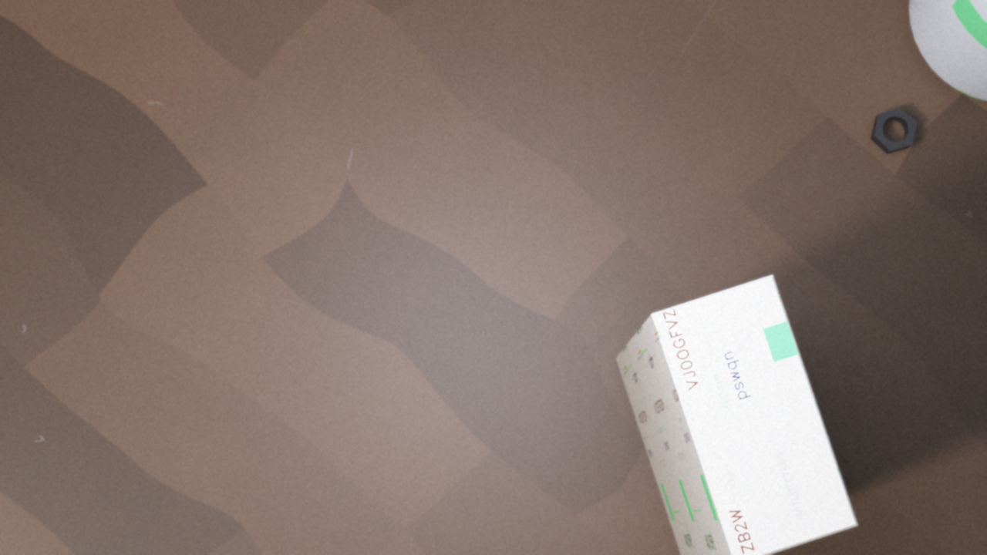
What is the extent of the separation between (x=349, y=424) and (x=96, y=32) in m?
0.192

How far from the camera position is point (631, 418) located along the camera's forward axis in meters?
0.894

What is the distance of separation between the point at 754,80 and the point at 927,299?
0.114m

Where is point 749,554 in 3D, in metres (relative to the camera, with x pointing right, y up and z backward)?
(0.081, -0.088, -0.701)

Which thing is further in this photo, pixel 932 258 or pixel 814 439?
pixel 932 258

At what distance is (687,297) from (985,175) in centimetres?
13.2

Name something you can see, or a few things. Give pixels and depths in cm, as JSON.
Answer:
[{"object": "box", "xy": [733, 425], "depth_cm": 70.5}]

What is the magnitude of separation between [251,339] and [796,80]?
247 millimetres

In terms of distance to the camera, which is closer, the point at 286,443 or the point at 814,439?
the point at 814,439

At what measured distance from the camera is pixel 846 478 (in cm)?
89.2

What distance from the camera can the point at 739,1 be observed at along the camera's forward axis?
91.4 cm

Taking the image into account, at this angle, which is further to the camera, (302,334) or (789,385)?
(302,334)

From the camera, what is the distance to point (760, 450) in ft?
2.310

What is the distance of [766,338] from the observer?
708 millimetres

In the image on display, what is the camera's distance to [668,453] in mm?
801

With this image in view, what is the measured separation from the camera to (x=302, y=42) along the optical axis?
0.911 m

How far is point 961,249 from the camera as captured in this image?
0.903m

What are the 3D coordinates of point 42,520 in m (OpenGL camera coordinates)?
(-0.181, -0.098, -0.888)
